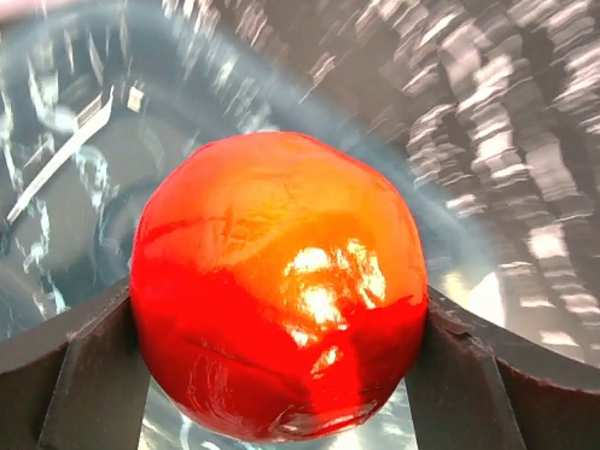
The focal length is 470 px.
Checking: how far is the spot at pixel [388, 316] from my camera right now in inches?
4.0 inches
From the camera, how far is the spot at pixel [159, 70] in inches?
15.1 inches
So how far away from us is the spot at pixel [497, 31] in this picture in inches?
17.8 inches
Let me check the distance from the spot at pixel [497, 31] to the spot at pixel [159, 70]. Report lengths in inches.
12.5 inches
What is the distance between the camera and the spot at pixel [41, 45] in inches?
14.6 inches
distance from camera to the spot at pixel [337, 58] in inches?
16.4 inches
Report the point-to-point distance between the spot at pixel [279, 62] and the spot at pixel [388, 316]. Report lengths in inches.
13.6 inches
